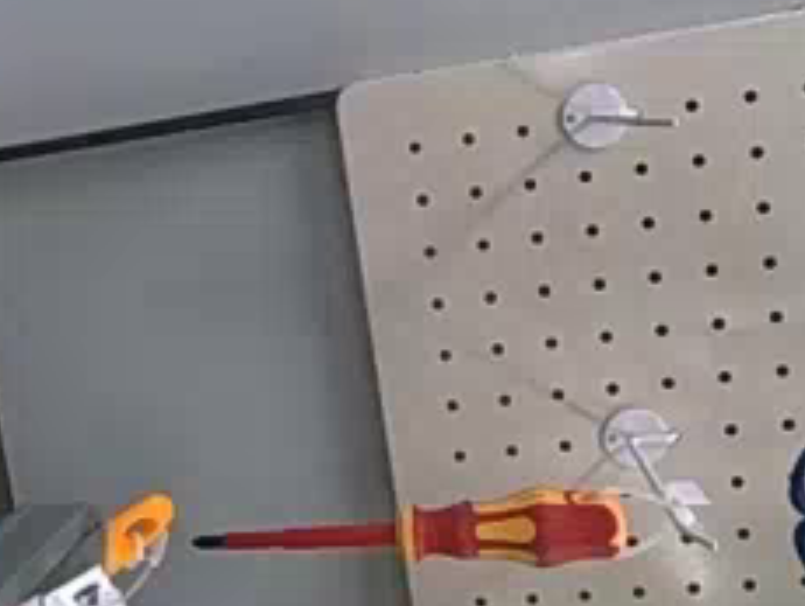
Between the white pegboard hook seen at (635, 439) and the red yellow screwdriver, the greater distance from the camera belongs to the white pegboard hook.
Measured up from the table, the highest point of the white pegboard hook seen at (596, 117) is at 3 centimeters.
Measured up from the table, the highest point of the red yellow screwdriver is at 12 centimeters.
